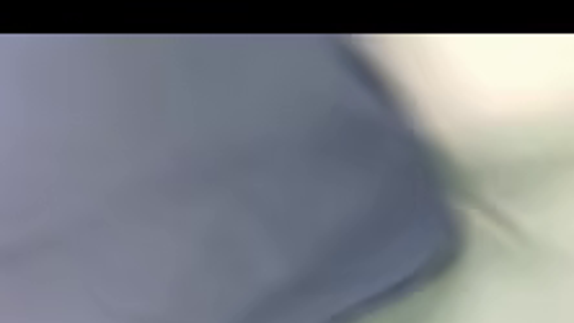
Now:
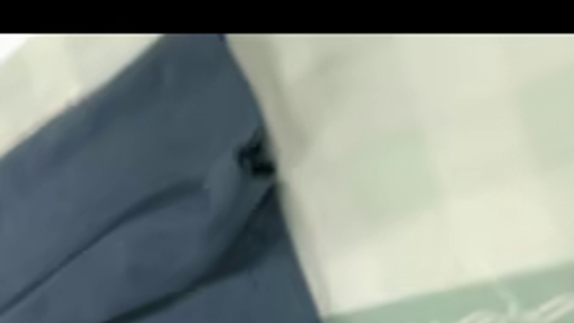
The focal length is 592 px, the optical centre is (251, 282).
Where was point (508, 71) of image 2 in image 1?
out of view
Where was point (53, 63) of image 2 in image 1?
out of view
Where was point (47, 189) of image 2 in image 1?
out of view
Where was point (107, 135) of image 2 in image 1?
out of view
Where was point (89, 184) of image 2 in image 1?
out of view
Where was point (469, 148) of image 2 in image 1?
out of view
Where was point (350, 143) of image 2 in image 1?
out of view
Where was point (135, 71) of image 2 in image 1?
out of view
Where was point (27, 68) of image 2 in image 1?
out of view
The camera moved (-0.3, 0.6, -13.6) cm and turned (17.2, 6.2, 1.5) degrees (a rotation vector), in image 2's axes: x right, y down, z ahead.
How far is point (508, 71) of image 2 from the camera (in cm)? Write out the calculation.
Match in image 1: out of view, so can't triangulate
Depth by eye: about 24.6 cm
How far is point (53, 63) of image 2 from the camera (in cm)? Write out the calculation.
Match in image 1: out of view, so can't triangulate
Depth by eye: about 38.3 cm
